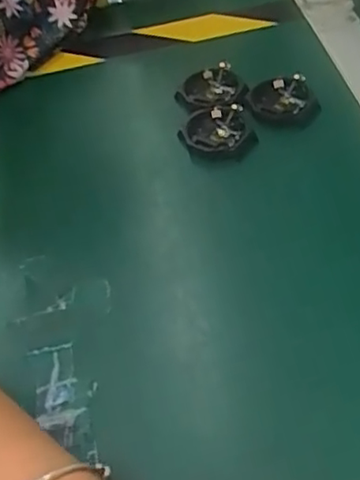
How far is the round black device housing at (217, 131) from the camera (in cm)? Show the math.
Opposite edges: (177, 134), (256, 135)
Real span ≈ 5.9 cm
Span in pixels = √((256 - 177)² + (135 - 134)²) = 79 px
Focal length ≈ 610 px
Distance from the camera = focal length × real span / span in pixels = 610 × 5.9 / 79 = 45.6 cm
